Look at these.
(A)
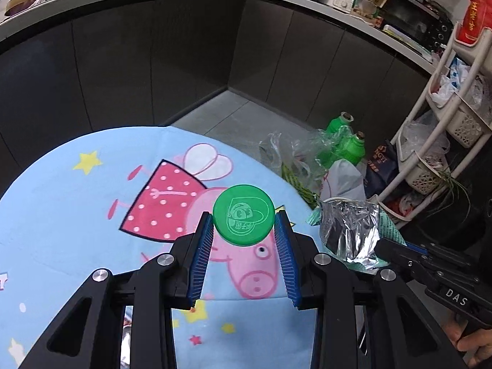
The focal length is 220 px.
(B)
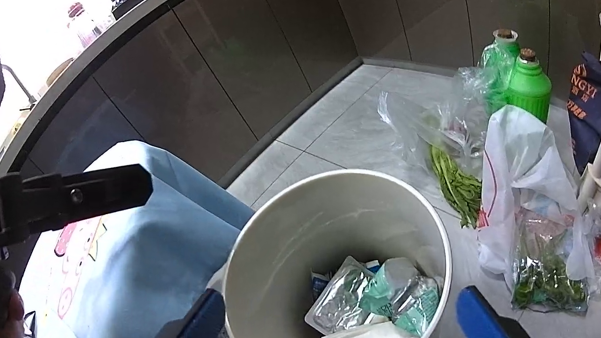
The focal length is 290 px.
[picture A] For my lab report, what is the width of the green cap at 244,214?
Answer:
1.4 inches
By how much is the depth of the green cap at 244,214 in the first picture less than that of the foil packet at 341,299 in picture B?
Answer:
8.2 inches
